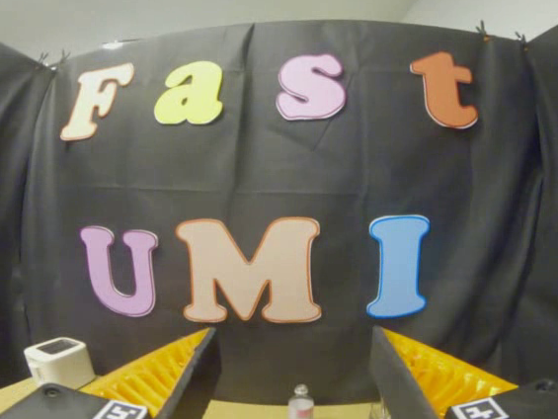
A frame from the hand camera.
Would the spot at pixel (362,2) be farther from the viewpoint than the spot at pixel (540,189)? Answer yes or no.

yes

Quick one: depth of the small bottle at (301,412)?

Roughly 60.6 centimetres from the viewpoint.

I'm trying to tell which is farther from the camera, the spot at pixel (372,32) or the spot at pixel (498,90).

It's the spot at pixel (372,32).

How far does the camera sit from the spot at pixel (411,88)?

Maybe 78.8 centimetres.

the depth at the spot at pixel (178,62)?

Its depth is about 89.5 centimetres.

